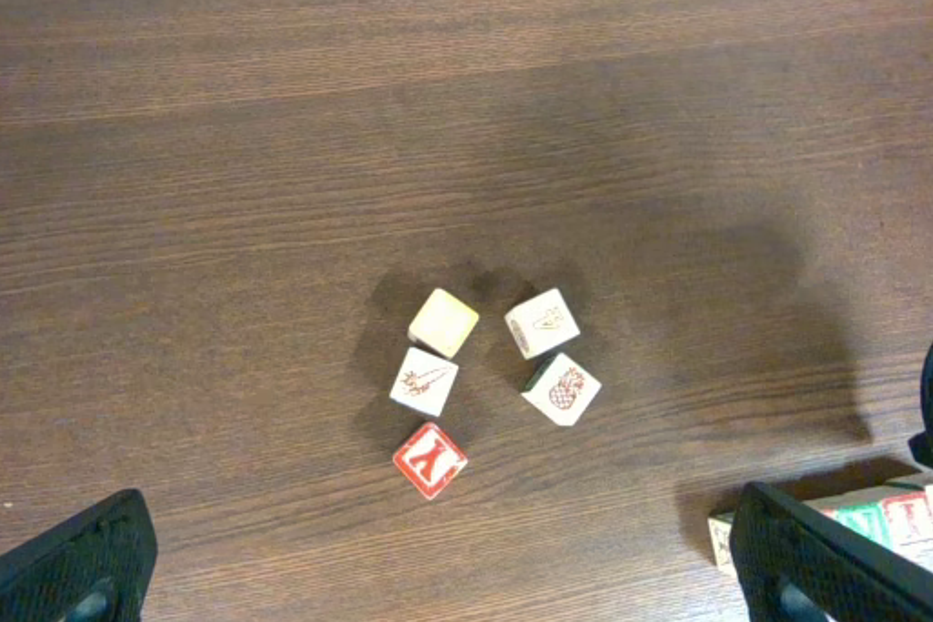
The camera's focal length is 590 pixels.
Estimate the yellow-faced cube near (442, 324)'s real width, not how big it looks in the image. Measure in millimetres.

about 30 millimetres

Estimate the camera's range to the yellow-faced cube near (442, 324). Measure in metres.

about 0.337 metres

